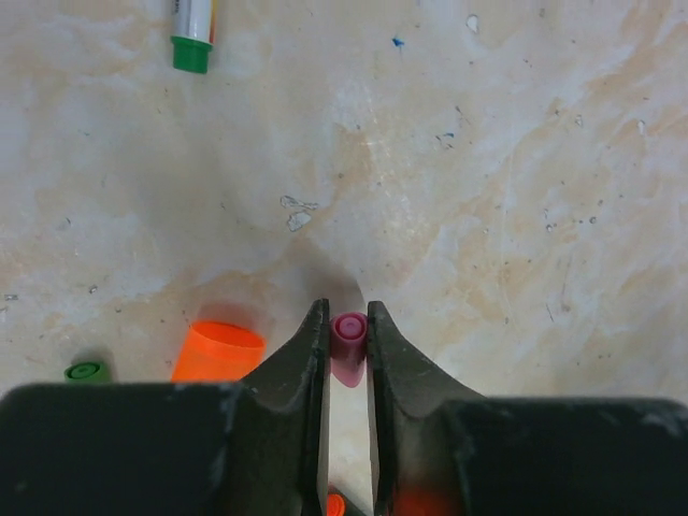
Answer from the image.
Q: Quick one: the spot at pixel (x=231, y=366) nearer the lens than the spot at pixel (x=442, y=380)? Return a boolean.
A: false
Q: distance from the spot at pixel (x=325, y=314) to the spot at pixel (x=217, y=358)? Roughly is fine.
A: 4 centimeters
Q: Report the point-to-point distance between the spot at pixel (x=11, y=281) and the spot at pixel (x=464, y=90). Roughly is fine.
A: 15 centimeters
Q: Report the depth value at the spot at pixel (x=11, y=281). Roughly is fine.
A: 12 centimeters
Q: The spot at pixel (x=325, y=314) — depth? Roughly is fine.
A: 13 centimeters
Q: What's the straight distance from the spot at pixel (x=442, y=380) over to the spot at pixel (x=231, y=366)? Roughly is fine.
A: 8 centimeters
Q: Determine whether the spot at pixel (x=217, y=358) is positioned at a distance of less than 32 centimeters from the camera. Return a boolean.
A: true
Q: How far into the scene is the spot at pixel (x=464, y=90), counting from the camera? Roughly is fine.
A: 14 centimeters
